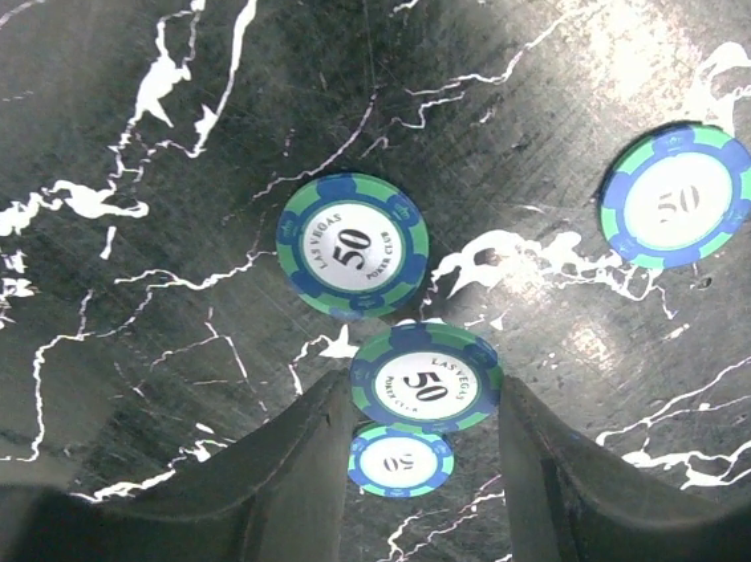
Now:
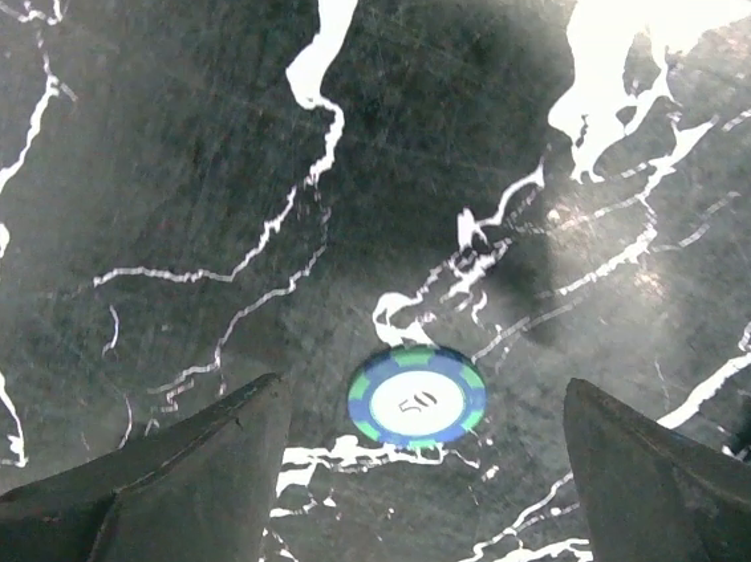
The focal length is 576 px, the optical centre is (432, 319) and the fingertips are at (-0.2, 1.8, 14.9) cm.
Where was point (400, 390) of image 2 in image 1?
[674, 177]
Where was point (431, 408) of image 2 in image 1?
[686, 214]
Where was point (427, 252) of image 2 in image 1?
out of view
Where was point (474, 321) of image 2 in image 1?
out of view
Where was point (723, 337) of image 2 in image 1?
out of view
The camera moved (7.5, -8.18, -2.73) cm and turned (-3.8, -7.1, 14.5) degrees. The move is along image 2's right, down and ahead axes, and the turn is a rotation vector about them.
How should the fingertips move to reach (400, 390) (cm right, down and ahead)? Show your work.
Match in image 1: (674, 177)
Lens distortion: small
With the camera's turn undone = (674, 177) rotated by (3.8, 7.1, -14.5) degrees = (716, 56)
Disparity in y = 56 − 390 = -334 px
Pixels from centre = 56 − 319 = -263 px
Depth = (focal length × move down − pixels from centre × move ahead) / disparity = (576 × (-8.18) − (-263) × (-2.73)) / (-334) = (-4711.68 − 717.99) / (-334) = -5429.67 / (-334) = 16.3 cm
Right of the camera = (x − centre x) × depth / focal length = (400 − 432) × 16.3 / 576 = -0.9 cm
Down from the camera = (y − centre y) × depth / focal length = (390 − 319) × 16.3 / 576 = 2.0 cm
Offset = (right, down, depth) − fingertips = (-0.9, 2.0, 16.3) − (-0.2, 1.8, 14.9) = (-0.7, 0.2, 1.4) cm
Is that point where the fingertips would close? maybe
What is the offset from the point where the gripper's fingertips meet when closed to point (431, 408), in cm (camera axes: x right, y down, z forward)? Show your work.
Match in image 1: (686, 214)
Lens distortion: small
With the camera's turn undone = (686, 214) rotated by (3.8, 7.1, -14.5) degrees = (738, 91)
Disparity in y = 91 − 408 = -317 px
Pixels from centre = 91 − 319 = -228 px
Depth = (focal length × move down − pixels from centre × move ahead) / disparity = (576 × (-8.18) − (-228) × (-2.73)) / (-317) = (-4711.68 − 622.44) / (-317) = -5334.12 / (-317) = 16.8 cm
Right of the camera = (x − centre x) × depth / focal length = (431 − 432) × 16.8 / 576 = 0.0 cm
Down from the camera = (y − centre y) × depth / focal length = (408 − 319) × 16.8 / 576 = 2.6 cm
Offset = (right, down, depth) − fingertips = (0.0, 2.6, 16.8) − (-0.2, 1.8, 14.9) = (0.2, 0.8, 1.9) cm
Is that point where the fingertips would close? no
